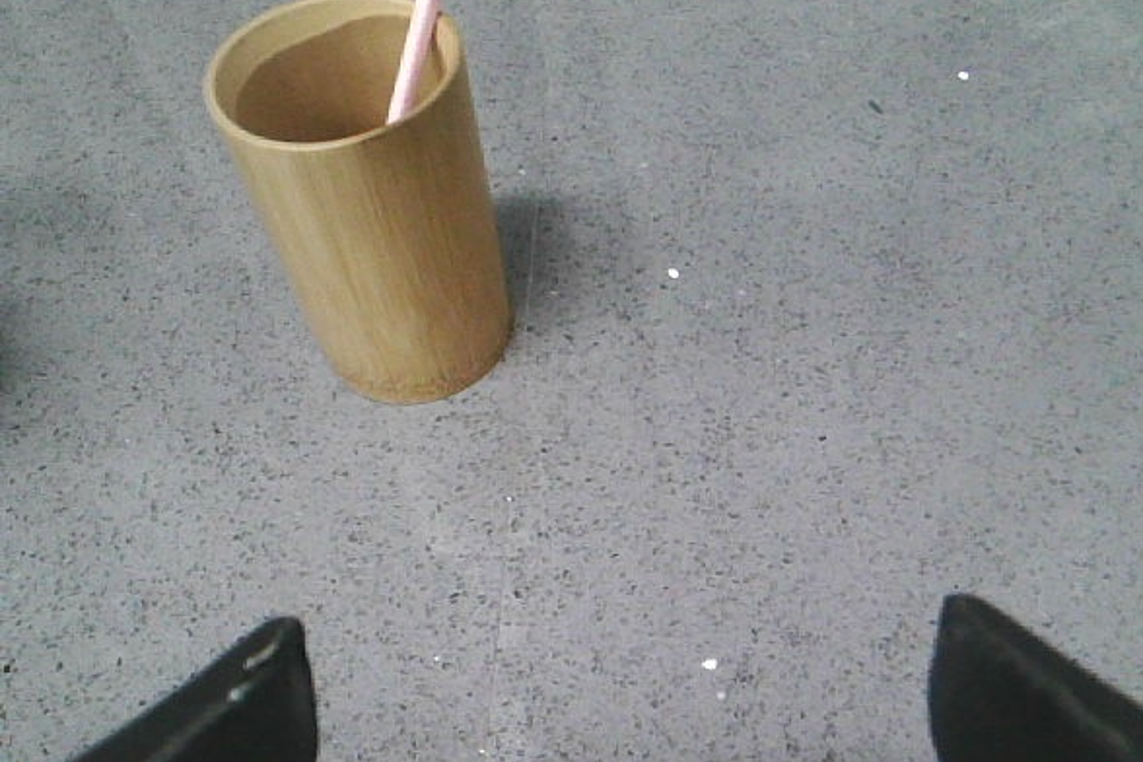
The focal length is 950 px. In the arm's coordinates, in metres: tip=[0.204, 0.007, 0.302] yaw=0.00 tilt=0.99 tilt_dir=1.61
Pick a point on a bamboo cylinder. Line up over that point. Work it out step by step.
Bamboo cylinder: at (374, 207)
Spot straight below the gripper: below the picture
Offset right in the picture ~ -0.083 m
Offset up in the picture ~ 0.187 m
Picture right, in the arm's axes = (cos(yaw), sin(yaw)) = (cos(0.00), sin(0.00)) = (1.000, 0.000)
Picture up, in the arm's axes = (-sin(yaw), cos(yaw)) = (0.000, 1.000)
Move = offset right * picture right + offset up * picture up = -0.083 * (1.000, 0.000) + 0.187 * (0.000, 1.000) = (-0.083, 0.187) m
Target = tip + move = (0.204, 0.007) + (-0.083, 0.187) = (0.121, 0.194) m
Length of the move = sqrt((-0.083)**2 + 0.187**2) = 0.205 m
Lined up to begin with (within 0.02 m)? 0.205 >= 0.02, so no
